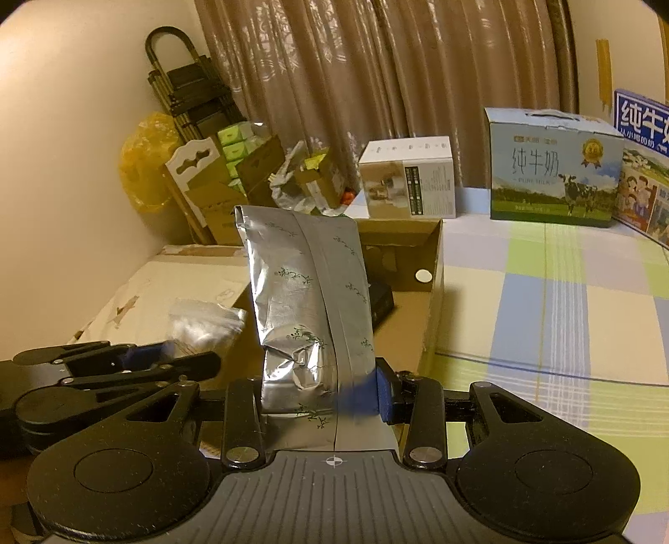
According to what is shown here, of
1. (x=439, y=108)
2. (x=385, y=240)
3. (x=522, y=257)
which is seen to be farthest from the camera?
(x=439, y=108)

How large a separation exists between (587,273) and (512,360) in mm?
233

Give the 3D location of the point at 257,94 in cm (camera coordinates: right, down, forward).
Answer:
(-45.1, -114.6, 154.4)

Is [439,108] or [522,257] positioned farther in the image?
[439,108]

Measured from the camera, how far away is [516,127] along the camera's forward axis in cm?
40.8

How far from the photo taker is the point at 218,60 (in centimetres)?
145.4

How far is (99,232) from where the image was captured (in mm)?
1196

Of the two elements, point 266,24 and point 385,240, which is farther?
point 266,24

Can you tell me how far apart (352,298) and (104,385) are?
13.4 centimetres

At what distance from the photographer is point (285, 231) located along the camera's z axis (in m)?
0.13

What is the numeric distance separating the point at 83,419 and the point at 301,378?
0.316 ft

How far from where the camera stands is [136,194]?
1246 millimetres

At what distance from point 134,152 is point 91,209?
0.35 metres

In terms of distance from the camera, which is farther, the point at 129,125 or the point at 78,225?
the point at 129,125

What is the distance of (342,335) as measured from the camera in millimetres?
119

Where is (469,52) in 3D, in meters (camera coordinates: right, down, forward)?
(0.598, -1.045, 0.989)

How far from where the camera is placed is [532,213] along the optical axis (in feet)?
1.65

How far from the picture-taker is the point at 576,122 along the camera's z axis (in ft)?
1.23

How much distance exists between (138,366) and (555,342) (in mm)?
455

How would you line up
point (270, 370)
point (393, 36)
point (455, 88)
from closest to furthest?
point (270, 370), point (393, 36), point (455, 88)

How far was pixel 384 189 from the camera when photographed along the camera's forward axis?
22.87 inches

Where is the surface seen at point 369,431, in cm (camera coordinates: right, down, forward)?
(1.4, 5.5, 11.3)

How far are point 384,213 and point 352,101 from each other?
1095mm
